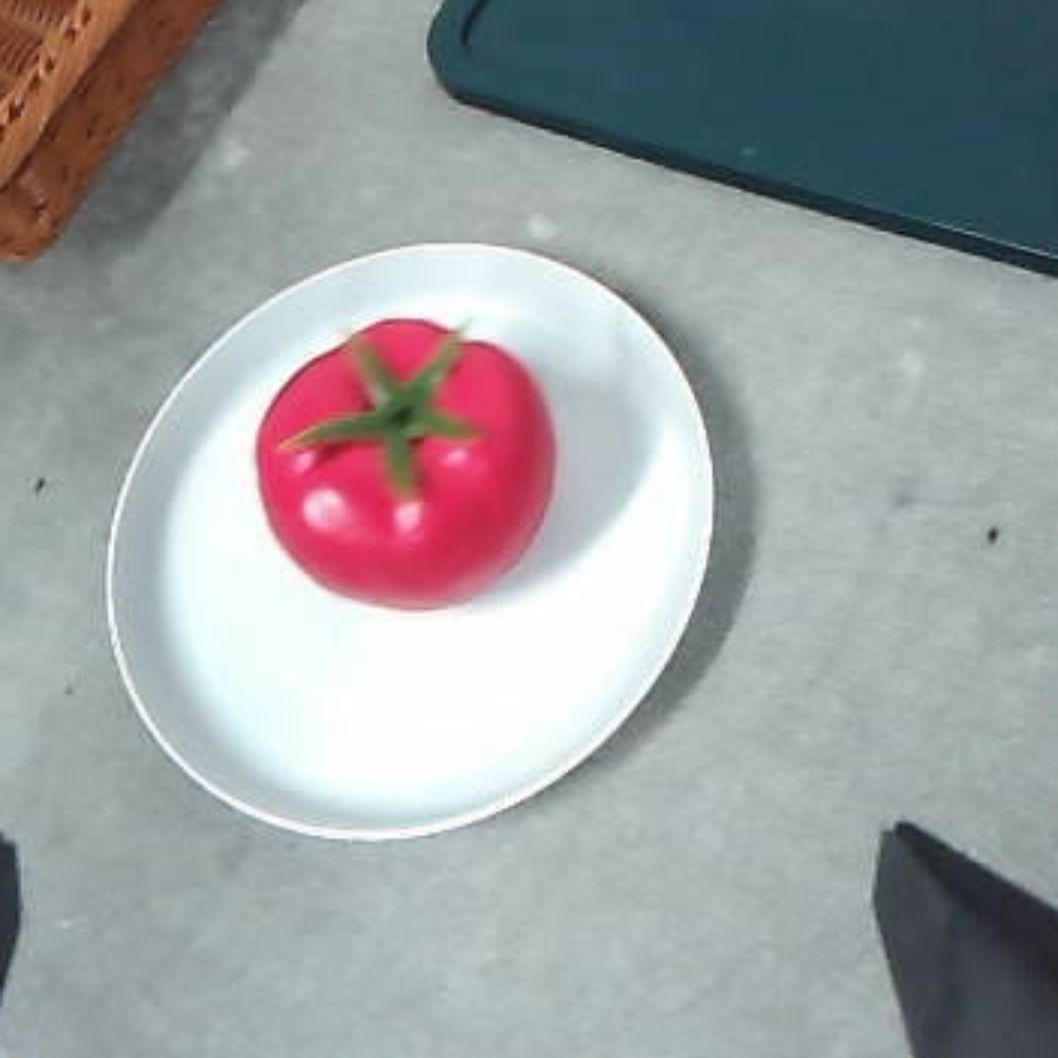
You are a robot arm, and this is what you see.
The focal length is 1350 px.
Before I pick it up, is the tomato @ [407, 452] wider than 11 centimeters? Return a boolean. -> False
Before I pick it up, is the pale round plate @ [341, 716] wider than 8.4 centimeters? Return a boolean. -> True
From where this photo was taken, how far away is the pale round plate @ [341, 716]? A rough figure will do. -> 39 centimeters.
